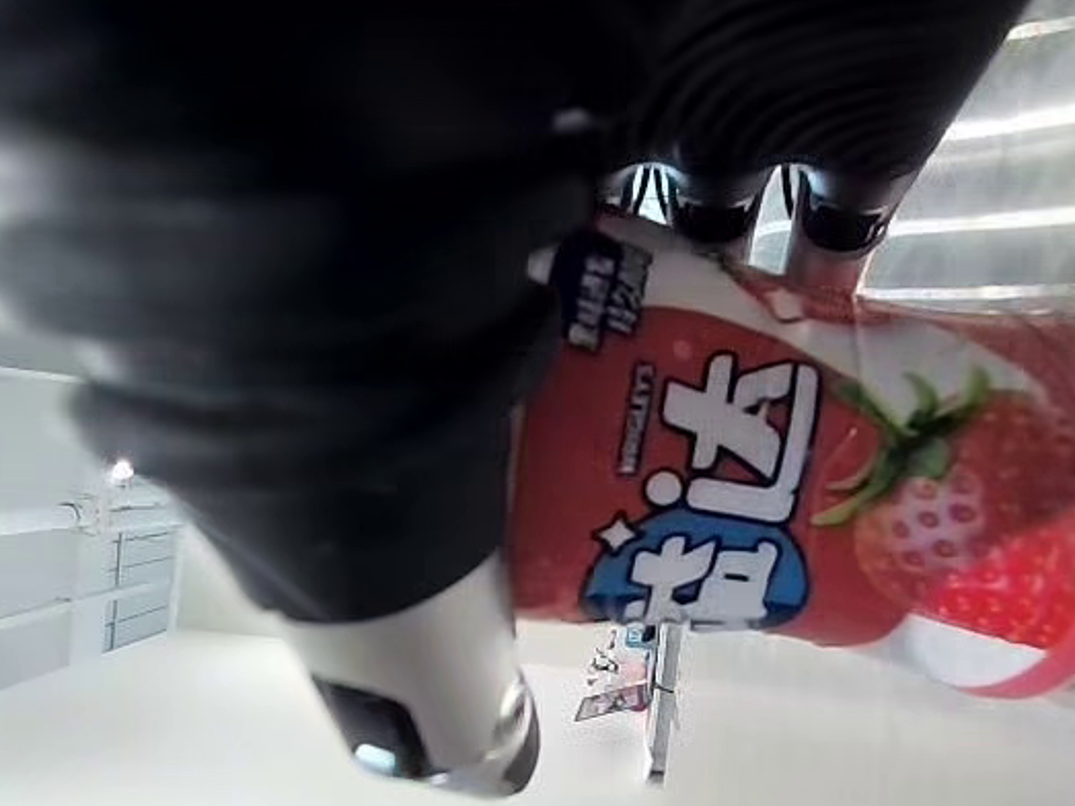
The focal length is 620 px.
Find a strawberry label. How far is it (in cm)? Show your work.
Position in the image: (940, 492)
Opposite edges: (820, 642), (875, 314)
Apparent size = sqrt((875 - 820)**2 + (642 - 314)**2) = 333 px
Actual size ~ 5.0 cm
Distance from the camera = focal length * actual size / apparent size = 620 * 5.0 / 333 = 9.3 cm
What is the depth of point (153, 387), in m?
0.050
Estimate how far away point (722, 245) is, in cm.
12.0
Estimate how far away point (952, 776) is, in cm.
16.3
